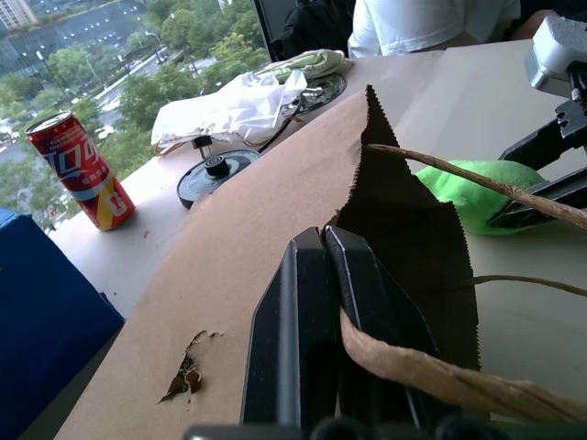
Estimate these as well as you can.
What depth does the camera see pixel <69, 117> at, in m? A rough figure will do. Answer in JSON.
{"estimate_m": 0.39}
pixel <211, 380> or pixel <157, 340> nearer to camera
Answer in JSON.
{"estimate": "pixel <211, 380>"}
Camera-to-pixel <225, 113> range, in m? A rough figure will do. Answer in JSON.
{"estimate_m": 0.52}
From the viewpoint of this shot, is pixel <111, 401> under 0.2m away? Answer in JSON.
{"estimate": true}
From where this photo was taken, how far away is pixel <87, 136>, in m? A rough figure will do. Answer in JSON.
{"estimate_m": 0.41}
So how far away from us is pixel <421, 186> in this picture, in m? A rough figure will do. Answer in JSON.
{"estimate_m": 0.16}
